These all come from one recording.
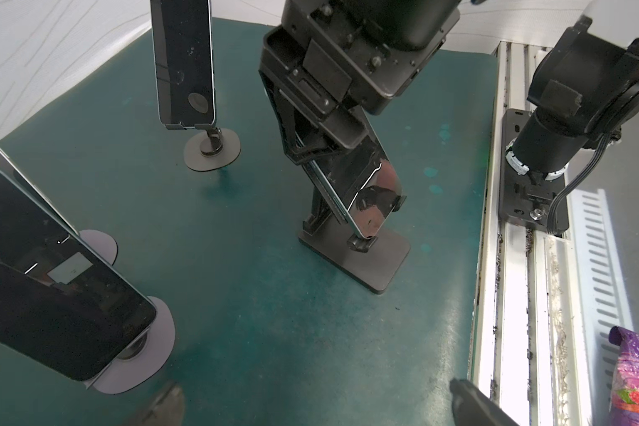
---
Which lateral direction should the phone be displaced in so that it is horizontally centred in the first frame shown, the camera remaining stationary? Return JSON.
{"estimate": "right"}
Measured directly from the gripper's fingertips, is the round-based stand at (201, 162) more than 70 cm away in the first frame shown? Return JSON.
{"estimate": false}
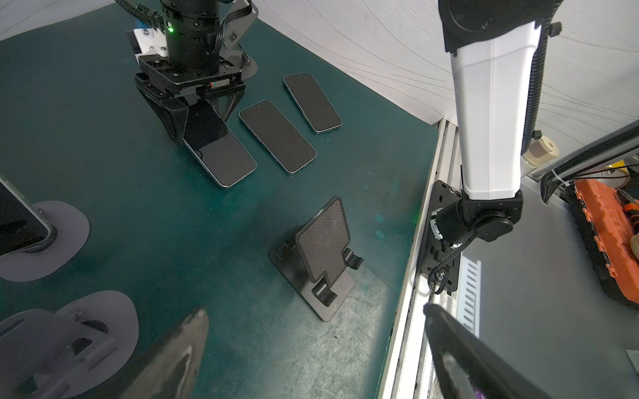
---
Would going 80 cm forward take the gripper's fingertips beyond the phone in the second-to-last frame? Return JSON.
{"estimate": true}
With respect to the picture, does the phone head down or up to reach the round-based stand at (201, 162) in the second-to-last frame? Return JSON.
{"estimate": "down"}
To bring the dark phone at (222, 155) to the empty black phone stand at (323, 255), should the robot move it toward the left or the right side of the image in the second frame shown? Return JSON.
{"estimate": "right"}
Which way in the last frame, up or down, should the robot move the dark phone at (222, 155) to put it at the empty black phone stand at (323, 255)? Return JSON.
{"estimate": "down"}
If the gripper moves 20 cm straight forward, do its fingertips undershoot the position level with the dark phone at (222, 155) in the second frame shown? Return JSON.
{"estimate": true}
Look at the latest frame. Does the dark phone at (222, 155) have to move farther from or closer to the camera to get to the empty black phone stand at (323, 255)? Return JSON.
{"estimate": "closer"}
